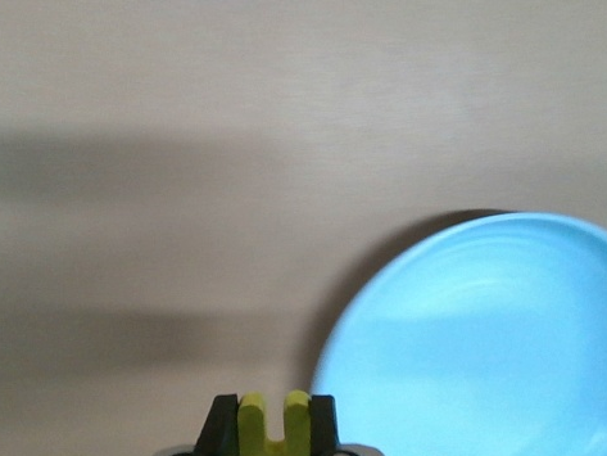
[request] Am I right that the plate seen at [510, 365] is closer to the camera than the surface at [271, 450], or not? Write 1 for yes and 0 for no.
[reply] 0
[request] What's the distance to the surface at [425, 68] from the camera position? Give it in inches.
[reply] Approximately 9 inches.
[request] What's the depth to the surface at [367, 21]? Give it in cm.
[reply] Approximately 23 centimeters.
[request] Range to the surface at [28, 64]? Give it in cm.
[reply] Approximately 21 centimeters.
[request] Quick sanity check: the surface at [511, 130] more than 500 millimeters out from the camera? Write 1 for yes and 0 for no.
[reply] 0
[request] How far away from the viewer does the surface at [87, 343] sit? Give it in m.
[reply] Approximately 0.24 meters.
